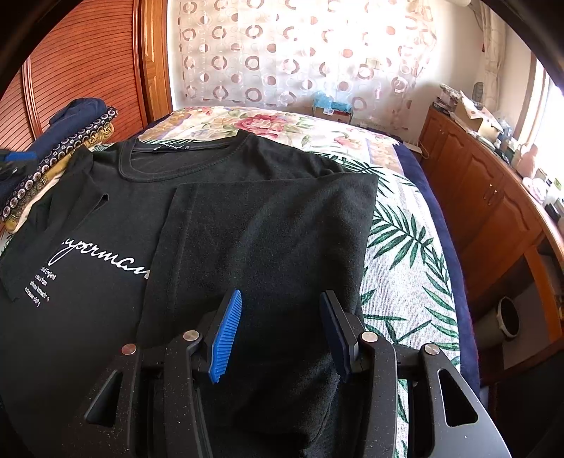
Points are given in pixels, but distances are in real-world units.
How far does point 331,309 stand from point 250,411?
6.4 centimetres

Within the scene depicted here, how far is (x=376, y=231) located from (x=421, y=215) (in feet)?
0.23

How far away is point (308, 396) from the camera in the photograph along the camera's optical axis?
8.2 centimetres

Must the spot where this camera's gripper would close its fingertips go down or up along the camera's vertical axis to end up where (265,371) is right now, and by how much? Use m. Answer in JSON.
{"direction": "down", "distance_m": 0.028}

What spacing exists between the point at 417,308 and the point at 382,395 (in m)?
0.10

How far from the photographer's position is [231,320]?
9.0 cm

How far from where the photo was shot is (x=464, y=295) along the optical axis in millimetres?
408

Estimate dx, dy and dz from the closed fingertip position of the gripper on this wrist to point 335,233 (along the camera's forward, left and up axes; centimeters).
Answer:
(1.4, -3.4, 4.0)

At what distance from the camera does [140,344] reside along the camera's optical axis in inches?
3.48

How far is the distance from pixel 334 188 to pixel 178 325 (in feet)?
0.50

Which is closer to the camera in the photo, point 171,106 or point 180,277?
point 180,277

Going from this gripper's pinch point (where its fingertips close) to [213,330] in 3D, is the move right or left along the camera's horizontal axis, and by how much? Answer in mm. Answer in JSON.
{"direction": "left", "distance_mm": 28}

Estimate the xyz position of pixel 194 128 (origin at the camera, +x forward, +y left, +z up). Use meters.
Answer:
(0.905, 0.434, 0.548)

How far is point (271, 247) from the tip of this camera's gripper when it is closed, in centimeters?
3.4

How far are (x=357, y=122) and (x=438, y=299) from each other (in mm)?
1868

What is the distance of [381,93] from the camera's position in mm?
1371

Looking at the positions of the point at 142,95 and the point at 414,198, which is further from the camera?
the point at 142,95

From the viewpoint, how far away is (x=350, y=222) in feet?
0.49

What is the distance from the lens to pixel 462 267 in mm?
921

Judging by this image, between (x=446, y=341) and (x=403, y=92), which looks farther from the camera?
(x=403, y=92)

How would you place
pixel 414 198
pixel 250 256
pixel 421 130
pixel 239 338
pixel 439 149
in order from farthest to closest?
1. pixel 421 130
2. pixel 439 149
3. pixel 414 198
4. pixel 250 256
5. pixel 239 338

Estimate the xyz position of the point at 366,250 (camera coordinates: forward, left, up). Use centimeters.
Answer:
(15.4, -6.3, -0.8)

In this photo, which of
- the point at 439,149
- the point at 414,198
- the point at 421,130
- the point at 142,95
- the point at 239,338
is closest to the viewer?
the point at 239,338

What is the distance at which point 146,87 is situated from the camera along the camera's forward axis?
84.7 cm

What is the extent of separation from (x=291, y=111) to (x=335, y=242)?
1.92m

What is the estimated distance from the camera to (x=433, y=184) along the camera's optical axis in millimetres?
1352

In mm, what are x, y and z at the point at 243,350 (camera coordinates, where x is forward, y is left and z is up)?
(98, 20, -56)
